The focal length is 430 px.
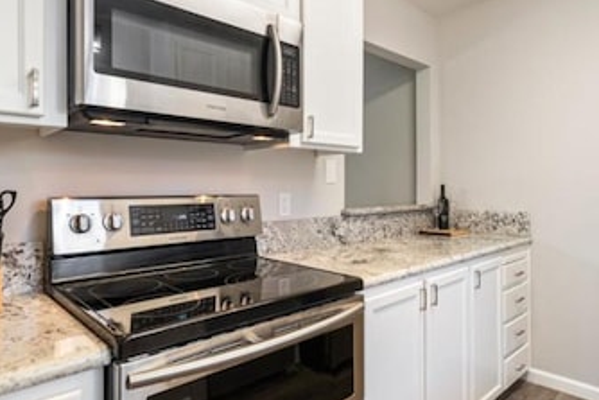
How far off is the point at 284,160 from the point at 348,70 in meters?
0.53

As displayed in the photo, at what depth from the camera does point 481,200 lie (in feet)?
9.54

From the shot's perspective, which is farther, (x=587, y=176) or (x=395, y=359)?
(x=587, y=176)

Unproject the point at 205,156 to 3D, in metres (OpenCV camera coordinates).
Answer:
(-0.39, -0.19, 1.81)

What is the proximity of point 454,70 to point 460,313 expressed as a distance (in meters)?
1.80

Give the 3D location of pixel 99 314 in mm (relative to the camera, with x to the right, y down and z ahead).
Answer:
(-479, 273, 1063)

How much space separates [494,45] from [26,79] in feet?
8.97

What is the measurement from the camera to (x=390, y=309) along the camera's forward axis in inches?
64.3

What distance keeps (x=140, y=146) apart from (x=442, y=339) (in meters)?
1.51

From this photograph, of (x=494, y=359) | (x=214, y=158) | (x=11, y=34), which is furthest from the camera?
(x=494, y=359)

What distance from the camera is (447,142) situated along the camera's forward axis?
3.08 meters

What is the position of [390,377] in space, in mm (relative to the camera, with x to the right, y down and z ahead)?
(347, 665, 1642)

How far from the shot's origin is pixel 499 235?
275cm

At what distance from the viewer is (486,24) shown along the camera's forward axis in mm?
2832

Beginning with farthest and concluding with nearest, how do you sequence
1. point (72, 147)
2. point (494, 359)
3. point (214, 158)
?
point (494, 359) > point (214, 158) > point (72, 147)

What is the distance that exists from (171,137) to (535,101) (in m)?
2.24

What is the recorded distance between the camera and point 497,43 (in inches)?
110

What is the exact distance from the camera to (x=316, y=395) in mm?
1317

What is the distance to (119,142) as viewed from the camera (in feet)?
5.16

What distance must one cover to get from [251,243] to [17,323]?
92 cm

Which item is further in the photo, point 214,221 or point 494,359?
point 494,359

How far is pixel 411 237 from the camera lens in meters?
2.76
